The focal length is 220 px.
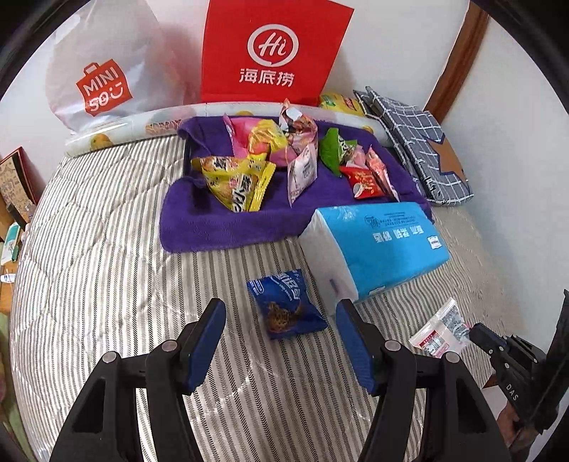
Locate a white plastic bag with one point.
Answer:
[103,71]

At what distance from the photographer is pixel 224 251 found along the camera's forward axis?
21.1cm

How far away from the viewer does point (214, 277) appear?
7.65 inches

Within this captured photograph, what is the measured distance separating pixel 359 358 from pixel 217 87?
1.359 feet

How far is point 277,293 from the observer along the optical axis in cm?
18.3

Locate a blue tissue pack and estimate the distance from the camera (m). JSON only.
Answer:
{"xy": [384, 249], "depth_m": 0.175}

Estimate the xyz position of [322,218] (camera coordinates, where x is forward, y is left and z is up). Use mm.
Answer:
(185, -36, 24)

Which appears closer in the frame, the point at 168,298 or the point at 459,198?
the point at 168,298

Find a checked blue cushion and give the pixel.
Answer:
(416, 142)

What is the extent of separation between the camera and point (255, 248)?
21.9cm

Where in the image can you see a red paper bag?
(270, 50)

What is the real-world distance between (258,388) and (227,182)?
18.7 cm

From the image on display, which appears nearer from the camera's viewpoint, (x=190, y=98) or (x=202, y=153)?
(x=202, y=153)

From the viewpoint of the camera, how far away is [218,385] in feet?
0.472

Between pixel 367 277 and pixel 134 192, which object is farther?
pixel 134 192

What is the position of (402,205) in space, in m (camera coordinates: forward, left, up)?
(0.217, -0.138, 0.047)

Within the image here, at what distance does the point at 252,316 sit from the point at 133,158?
0.289 m

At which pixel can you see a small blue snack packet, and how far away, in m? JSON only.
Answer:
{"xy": [288, 306], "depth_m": 0.179}

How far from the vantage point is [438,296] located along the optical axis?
0.235 m

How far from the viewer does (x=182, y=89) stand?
289mm

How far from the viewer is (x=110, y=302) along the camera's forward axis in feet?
0.509

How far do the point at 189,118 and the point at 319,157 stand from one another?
0.696ft

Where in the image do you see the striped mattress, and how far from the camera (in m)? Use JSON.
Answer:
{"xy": [107, 267], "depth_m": 0.171}
